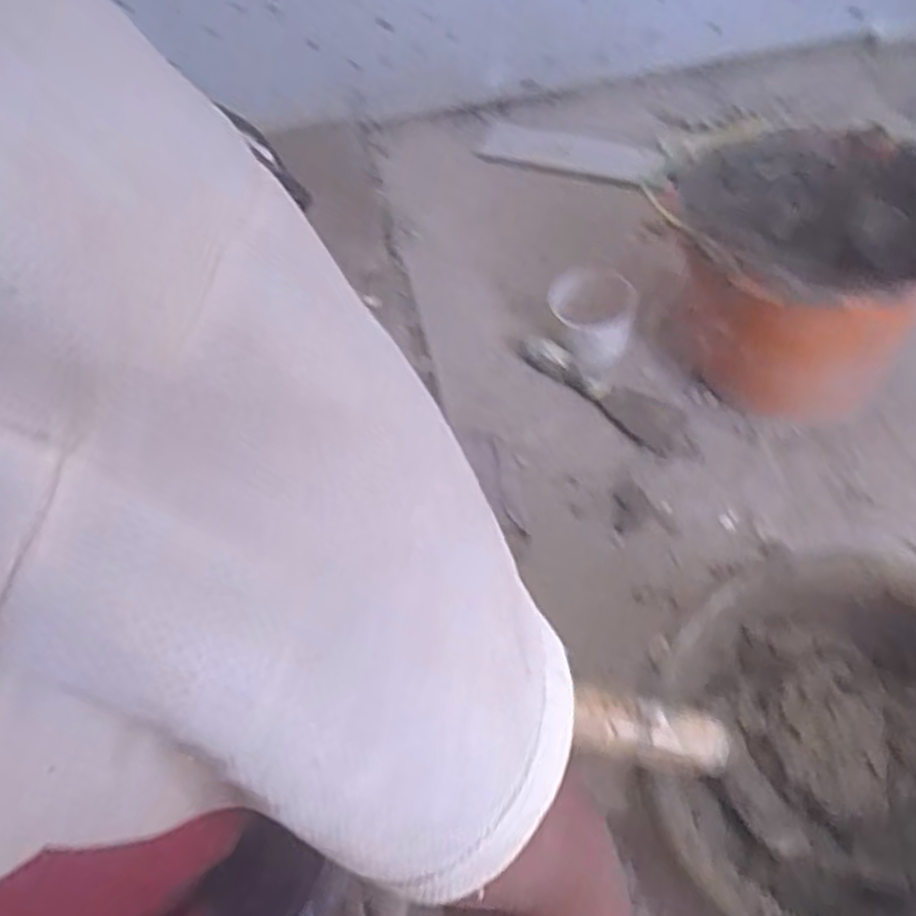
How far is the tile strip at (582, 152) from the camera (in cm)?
111.3
